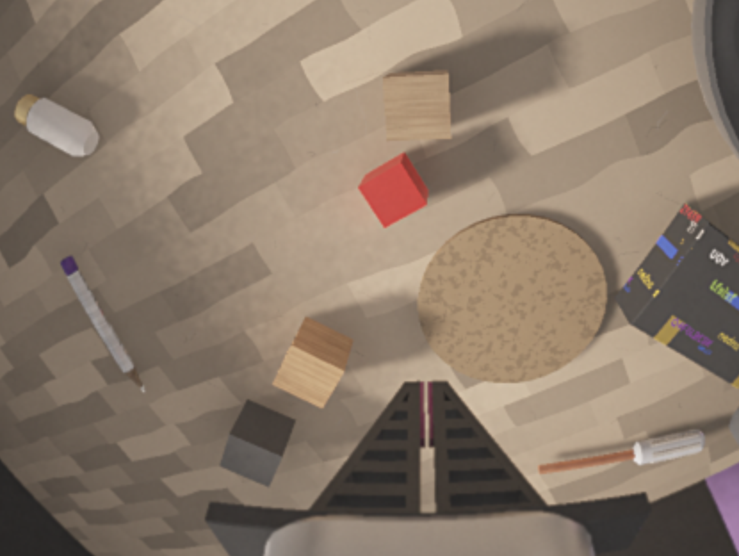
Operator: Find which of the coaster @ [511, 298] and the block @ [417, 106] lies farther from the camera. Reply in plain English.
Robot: For the coaster @ [511, 298] versus the block @ [417, 106], the deeper object is the coaster.
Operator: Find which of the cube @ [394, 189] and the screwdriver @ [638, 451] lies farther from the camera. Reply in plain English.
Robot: For the cube @ [394, 189] versus the screwdriver @ [638, 451], the deeper object is the screwdriver.
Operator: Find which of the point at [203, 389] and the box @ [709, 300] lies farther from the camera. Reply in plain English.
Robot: For the point at [203, 389] versus the box @ [709, 300], the deeper object is the point at [203, 389].
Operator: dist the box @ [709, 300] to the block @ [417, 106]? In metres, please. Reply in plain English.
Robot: The straight-line distance between the box @ [709, 300] and the block @ [417, 106] is 0.165 m.
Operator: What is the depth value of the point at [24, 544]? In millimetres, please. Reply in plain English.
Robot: In this image, the depth of the point at [24, 544] is roughly 398 mm.
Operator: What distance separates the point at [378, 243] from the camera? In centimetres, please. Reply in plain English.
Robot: The distance between the lens and the point at [378, 243] is 25.1 cm.
